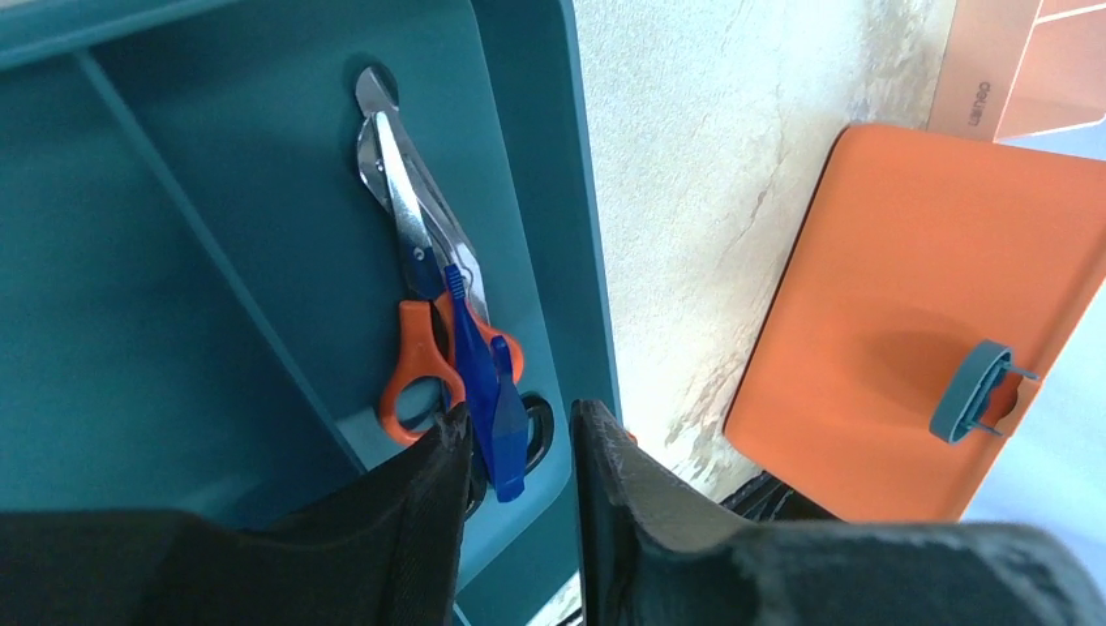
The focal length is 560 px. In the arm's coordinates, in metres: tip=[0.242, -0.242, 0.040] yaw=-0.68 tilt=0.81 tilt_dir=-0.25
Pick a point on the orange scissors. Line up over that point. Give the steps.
Orange scissors: at (428, 351)
Where the gripper would land: (494, 386)
Gap right in the picture ~ -0.015 m
Gap up in the picture ~ 0.015 m
Picture right, in the arm's axes = (cos(yaw), sin(yaw)) = (cos(-0.68), sin(-0.68)) = (0.778, -0.629)
Picture up, in the arm's axes = (-sin(yaw), cos(yaw)) = (0.629, 0.778)
Move = gap right * picture right + gap up * picture up = -0.015 * (0.778, -0.629) + 0.015 * (0.629, 0.778) = (-0.002, 0.021) m
Target = tip + move = (0.242, -0.242) + (-0.002, 0.021) = (0.240, -0.221) m
Distance to move = sqrt((-0.002)**2 + 0.021**2) = 0.021 m
Lined up to begin with (within 0.02 m)? 0.021 >= 0.02, so no
